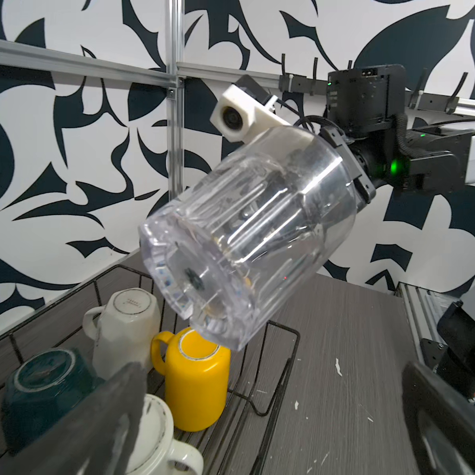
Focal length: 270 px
**If I push the white mug seen at 124,330 from its right side, will it move away from the centre or toward the centre of the photo?**
away from the centre

**Which image half, left or right, should the arm drop a lid in so it shares a side with the white mug seen at 124,330?**
left

